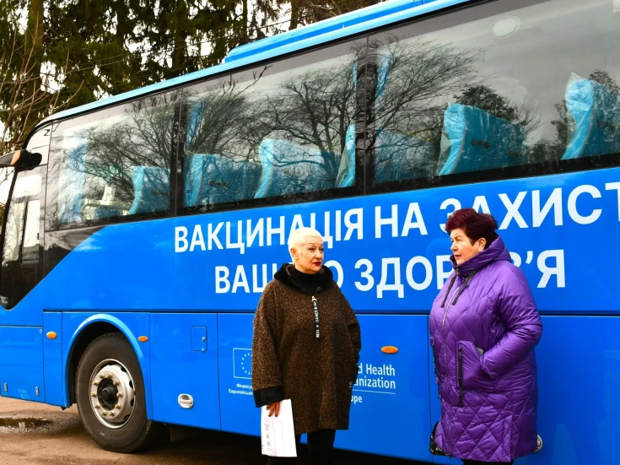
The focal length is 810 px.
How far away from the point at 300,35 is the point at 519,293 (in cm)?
317

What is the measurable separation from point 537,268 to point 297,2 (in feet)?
44.5

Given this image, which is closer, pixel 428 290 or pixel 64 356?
pixel 428 290

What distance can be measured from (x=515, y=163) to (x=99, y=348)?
427cm

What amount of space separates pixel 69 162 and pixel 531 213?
4722 mm

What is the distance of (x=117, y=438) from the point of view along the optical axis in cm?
714

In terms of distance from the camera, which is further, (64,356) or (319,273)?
(64,356)

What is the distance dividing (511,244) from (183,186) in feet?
9.66

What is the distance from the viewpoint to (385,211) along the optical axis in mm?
5128

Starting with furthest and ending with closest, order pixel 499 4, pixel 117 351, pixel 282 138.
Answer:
pixel 117 351 → pixel 282 138 → pixel 499 4

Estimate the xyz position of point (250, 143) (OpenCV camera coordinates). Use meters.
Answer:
(-0.45, -0.67, 6.08)

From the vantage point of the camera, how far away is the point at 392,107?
17.1 ft

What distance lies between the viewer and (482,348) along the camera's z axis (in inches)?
151

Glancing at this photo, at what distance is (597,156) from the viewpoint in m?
4.26

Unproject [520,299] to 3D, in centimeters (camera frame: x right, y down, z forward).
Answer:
(98, 31, 378)

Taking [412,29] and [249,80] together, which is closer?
[412,29]

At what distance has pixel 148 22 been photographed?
17.3m

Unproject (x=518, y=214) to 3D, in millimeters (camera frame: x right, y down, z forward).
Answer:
(1165, -99, 4514)

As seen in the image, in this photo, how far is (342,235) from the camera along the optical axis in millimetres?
5360

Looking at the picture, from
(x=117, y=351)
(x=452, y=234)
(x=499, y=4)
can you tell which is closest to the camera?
(x=452, y=234)

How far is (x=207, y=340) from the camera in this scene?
6.21 meters

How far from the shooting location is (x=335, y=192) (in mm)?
5413

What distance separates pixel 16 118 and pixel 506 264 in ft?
45.3
